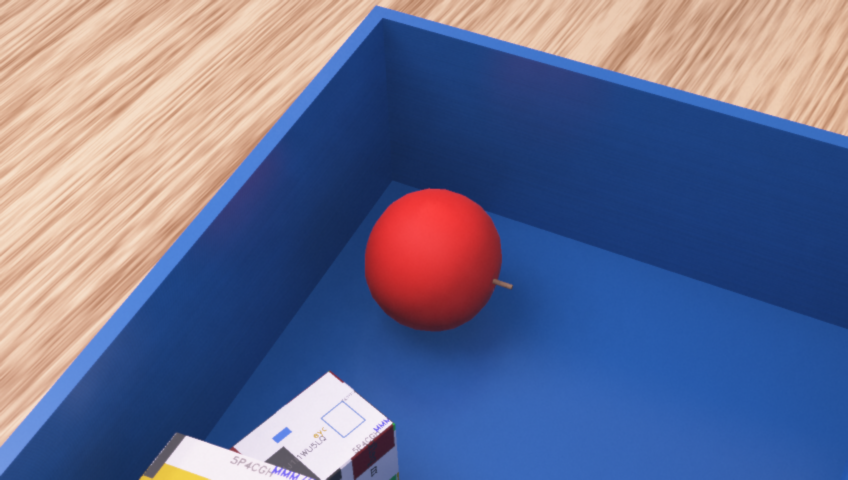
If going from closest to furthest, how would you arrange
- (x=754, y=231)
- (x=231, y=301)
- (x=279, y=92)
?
(x=231, y=301) < (x=754, y=231) < (x=279, y=92)

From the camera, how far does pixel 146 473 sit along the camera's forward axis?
19.73 inches

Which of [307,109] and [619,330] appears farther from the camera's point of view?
[619,330]

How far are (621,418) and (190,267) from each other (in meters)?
0.223

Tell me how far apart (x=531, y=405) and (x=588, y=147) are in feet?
0.445

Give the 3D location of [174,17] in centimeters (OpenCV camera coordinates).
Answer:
(-17.0, -15.2, 85.5)

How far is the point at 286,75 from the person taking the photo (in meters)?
0.809

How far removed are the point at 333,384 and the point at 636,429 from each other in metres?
0.153

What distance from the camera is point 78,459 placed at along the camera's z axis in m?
0.511

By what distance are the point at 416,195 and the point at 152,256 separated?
0.169 meters

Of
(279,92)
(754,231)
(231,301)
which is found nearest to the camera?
(231,301)

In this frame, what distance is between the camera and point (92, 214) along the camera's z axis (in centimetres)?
72.7

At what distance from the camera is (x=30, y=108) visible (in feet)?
2.602

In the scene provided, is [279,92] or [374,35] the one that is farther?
[279,92]

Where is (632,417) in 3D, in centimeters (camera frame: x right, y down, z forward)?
(10.2, 8.7, 61.6)

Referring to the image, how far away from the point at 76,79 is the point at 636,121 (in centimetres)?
38.5

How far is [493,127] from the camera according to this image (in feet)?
2.189

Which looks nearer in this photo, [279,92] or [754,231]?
[754,231]

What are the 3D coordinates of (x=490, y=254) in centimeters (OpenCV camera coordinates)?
(3.3, 0.7, 62.1)

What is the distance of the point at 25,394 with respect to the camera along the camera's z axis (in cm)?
63.9

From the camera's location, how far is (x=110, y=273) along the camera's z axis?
695mm

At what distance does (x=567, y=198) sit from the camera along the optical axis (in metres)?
0.678
